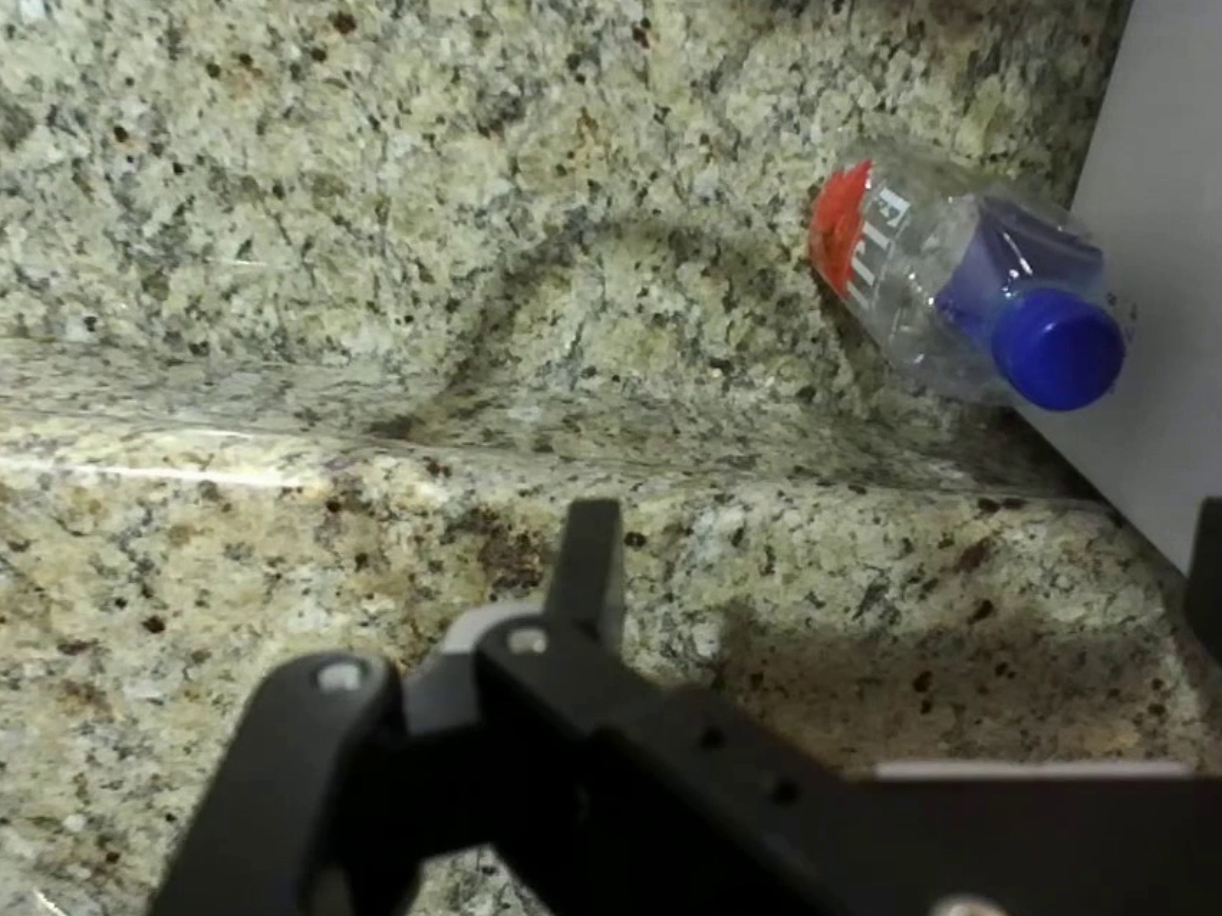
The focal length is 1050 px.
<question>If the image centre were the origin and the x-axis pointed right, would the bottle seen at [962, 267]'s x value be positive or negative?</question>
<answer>positive</answer>
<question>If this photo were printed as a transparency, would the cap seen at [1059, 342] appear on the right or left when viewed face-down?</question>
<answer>left</answer>
